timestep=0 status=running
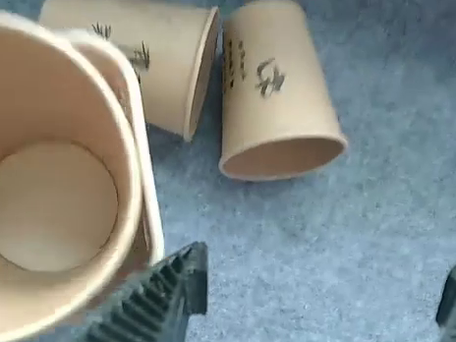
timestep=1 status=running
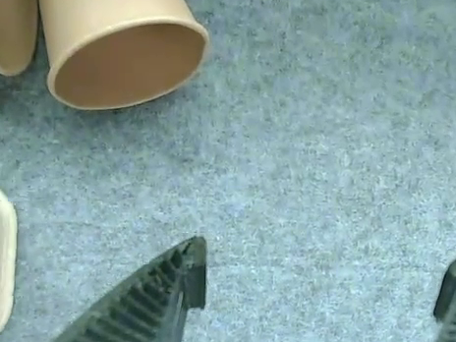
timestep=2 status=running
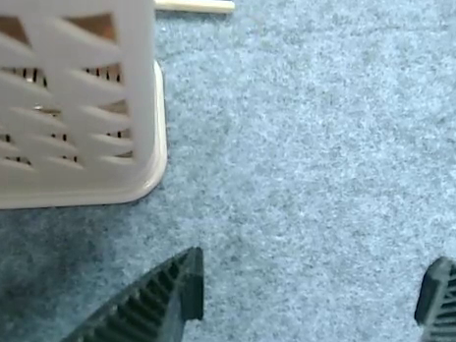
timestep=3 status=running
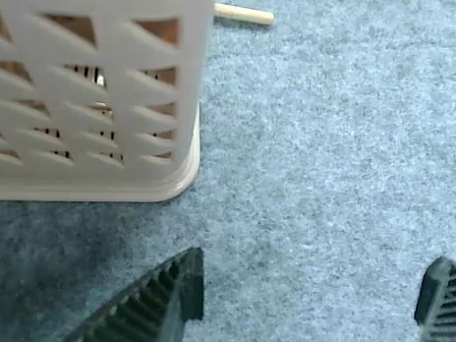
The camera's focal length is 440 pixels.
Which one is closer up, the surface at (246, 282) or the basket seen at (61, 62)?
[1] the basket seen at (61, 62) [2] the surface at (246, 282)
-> [1]
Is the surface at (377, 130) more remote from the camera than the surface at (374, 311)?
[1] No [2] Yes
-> [2]
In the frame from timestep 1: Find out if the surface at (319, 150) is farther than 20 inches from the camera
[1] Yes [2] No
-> [2]
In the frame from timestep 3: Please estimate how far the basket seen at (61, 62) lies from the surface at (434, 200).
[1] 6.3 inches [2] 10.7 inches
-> [1]
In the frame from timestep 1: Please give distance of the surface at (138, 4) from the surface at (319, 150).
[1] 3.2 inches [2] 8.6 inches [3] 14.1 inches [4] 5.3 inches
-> [4]
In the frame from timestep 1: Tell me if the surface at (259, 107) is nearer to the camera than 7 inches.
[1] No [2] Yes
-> [1]
